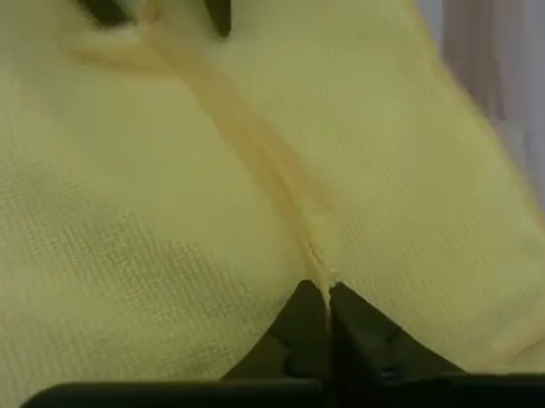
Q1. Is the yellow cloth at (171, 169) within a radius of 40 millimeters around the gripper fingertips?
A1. no

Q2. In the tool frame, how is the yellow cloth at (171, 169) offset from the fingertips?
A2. 47 millimeters to the left, then 25 millimeters up, then 39 millimeters forward

